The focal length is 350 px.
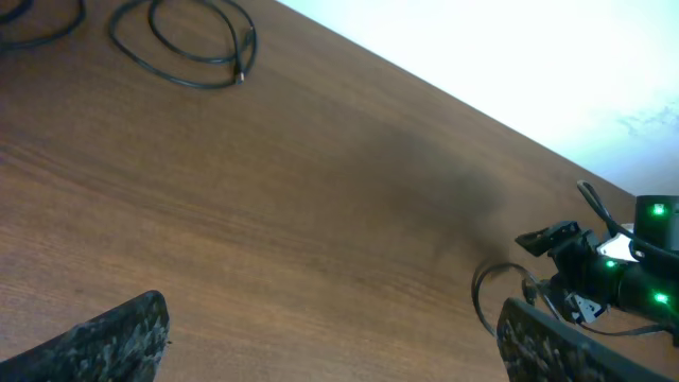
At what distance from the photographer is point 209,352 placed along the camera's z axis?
343 mm

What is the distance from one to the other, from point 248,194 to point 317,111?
17.8 centimetres

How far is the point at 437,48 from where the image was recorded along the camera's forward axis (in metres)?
0.61

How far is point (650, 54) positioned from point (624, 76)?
46 mm

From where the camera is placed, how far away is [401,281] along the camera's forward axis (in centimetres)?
46.9

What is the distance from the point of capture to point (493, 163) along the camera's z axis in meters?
0.66

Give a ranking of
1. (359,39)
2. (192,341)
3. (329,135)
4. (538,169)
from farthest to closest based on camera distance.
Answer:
1. (538,169)
2. (359,39)
3. (329,135)
4. (192,341)

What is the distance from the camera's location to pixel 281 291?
397 millimetres

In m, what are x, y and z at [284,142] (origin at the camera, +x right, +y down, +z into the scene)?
(-0.077, -0.068, 0.478)

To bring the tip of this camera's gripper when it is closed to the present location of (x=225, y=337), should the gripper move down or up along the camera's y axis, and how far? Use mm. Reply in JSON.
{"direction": "down", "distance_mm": 117}

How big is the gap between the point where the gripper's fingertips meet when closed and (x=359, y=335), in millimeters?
349

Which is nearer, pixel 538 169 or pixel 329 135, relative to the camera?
pixel 329 135

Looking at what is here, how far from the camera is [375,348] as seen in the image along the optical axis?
0.42m

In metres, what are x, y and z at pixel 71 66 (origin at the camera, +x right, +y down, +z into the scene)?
(-0.313, -0.146, 0.397)

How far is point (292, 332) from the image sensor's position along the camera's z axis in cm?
38.4

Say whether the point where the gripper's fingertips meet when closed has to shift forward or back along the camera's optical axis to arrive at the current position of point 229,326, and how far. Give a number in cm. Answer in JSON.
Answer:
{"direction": "forward", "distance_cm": 26.5}

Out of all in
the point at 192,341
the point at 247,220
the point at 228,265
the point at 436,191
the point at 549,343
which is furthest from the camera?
the point at 436,191

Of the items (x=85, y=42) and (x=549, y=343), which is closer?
(x=549, y=343)

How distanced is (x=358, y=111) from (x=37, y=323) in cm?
46.4

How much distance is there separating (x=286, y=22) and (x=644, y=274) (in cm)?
58.8

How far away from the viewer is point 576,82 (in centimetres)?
61.0

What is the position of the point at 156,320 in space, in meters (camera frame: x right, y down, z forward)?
(-0.048, 0.033, 0.088)

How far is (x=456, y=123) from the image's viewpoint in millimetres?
659

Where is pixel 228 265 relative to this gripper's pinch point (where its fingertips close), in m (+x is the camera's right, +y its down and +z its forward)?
(-0.124, 0.049, 0.288)

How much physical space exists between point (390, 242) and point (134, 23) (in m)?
0.46

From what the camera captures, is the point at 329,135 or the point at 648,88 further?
the point at 648,88

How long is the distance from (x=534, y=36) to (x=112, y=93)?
0.62m
